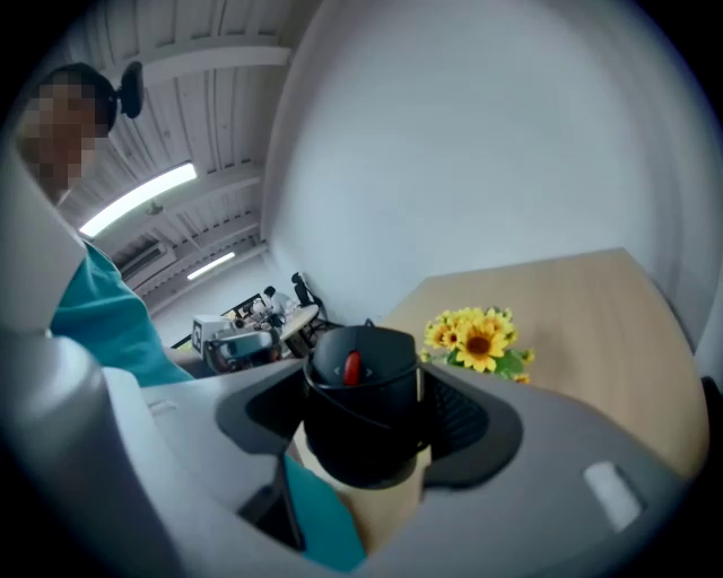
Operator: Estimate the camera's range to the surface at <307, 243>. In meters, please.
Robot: 2.18 m.
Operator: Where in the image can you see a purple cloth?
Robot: Not found.
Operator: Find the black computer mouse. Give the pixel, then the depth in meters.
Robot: <362, 411>, 0.08 m
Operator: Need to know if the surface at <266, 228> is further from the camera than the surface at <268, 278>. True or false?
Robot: False.
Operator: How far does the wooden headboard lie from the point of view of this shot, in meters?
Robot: Not visible.
